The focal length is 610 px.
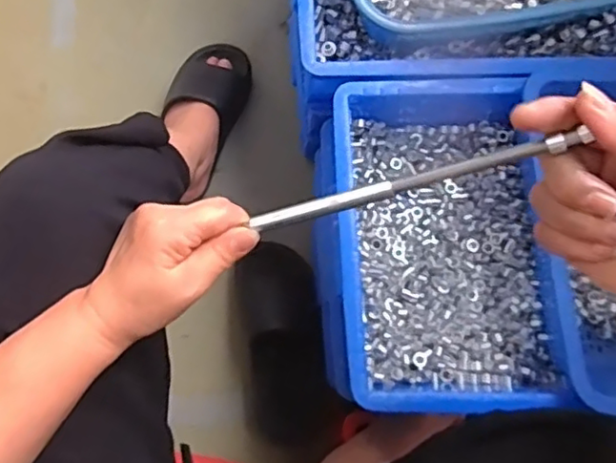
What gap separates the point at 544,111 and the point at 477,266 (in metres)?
0.370

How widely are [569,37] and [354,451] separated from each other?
0.512 metres

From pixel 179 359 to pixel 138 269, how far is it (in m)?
0.497

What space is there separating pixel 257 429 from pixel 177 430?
0.363 ft

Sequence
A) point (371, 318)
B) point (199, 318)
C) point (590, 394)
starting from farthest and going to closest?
point (199, 318)
point (371, 318)
point (590, 394)

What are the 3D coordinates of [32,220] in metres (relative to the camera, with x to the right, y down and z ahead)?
(-0.196, -0.008, 0.420)

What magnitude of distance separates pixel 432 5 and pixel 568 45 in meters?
0.172

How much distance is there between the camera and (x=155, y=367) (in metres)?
0.524

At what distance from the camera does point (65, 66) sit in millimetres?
903

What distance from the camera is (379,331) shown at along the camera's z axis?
0.631 m

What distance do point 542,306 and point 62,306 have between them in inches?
18.16

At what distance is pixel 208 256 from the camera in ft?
1.318

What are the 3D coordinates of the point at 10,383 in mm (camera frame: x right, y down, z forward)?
(-187, 94, 382)

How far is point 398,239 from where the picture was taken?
68.4cm

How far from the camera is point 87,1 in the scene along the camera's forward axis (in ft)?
2.971

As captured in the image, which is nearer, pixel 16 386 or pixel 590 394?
pixel 16 386

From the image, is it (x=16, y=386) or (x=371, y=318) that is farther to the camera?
(x=371, y=318)

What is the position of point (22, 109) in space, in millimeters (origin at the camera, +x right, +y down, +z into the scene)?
(-529, -224, 1064)

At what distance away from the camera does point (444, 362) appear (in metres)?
0.634

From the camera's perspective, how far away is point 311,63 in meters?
0.610

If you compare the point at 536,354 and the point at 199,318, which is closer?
the point at 536,354

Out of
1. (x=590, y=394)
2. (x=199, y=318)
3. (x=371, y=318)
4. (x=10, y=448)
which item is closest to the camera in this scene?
(x=10, y=448)

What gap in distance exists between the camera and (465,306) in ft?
2.160
